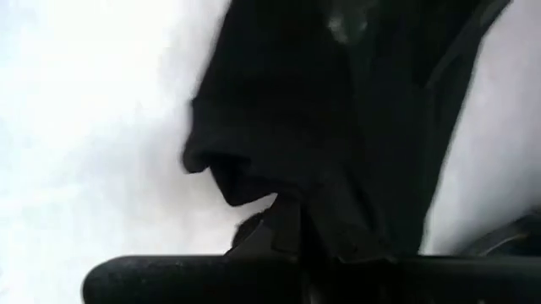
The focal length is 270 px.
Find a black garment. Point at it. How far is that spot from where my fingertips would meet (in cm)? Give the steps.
Where the fingertips would meet: pixel (298, 199), depth ~ 10.9 cm
Black garment: pixel (327, 104), depth ~ 19.5 cm
Ahead = object depth - fingertip depth = 19.5 - 10.9 = 8.6 cm
Right of the fingertips ~ 2.9 cm
Down from the fingertips ~ -5.3 cm
Total distance = sqrt(ahead**2 + right**2 + down**2) = sqrt(8.6**2 + 2.9**2 + (-5.3)**2) = 10.5 cm
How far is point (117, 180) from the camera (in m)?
0.177
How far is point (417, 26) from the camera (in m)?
0.196
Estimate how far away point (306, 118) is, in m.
0.193
